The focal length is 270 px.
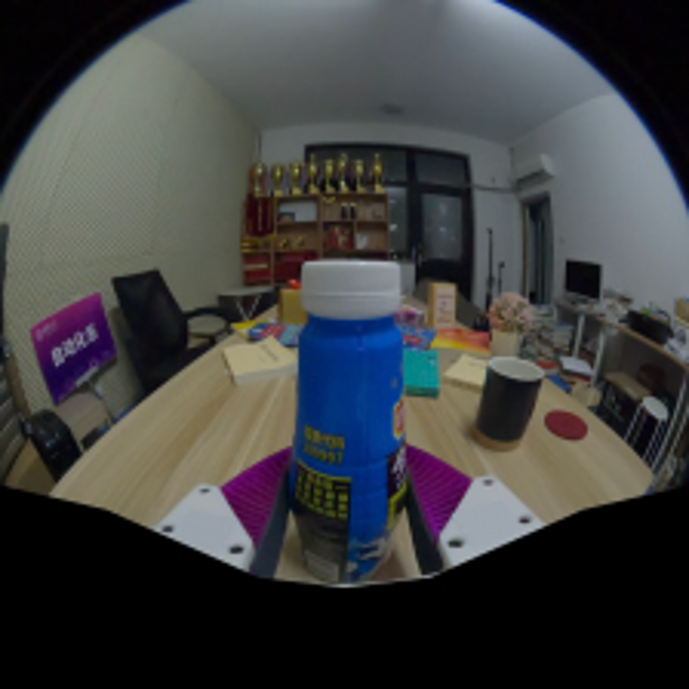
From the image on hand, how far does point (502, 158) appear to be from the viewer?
288.0 centimetres

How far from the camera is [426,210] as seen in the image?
331.7 cm

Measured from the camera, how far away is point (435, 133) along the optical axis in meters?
2.85

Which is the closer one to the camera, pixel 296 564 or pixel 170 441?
pixel 296 564

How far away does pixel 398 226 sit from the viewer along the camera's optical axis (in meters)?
3.39

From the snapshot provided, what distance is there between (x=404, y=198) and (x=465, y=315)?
6.105 ft

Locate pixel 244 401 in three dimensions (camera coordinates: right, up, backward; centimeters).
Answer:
(-17.7, -10.2, -43.8)

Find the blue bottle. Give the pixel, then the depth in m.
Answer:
[349,432], 0.103 m

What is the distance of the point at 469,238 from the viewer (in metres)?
3.38

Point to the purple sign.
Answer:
[72,342]

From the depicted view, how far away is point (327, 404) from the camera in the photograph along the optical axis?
103 mm

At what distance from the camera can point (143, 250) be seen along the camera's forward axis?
1.44 metres

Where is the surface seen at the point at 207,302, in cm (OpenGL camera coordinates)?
(-144.2, 41.7, -251.6)

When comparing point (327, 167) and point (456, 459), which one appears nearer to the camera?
point (456, 459)

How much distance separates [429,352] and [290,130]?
12.905 ft

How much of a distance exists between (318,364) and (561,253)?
357.3 centimetres

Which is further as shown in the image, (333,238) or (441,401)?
(333,238)

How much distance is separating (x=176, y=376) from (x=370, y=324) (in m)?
0.57

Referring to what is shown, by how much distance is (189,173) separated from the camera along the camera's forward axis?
5.717ft
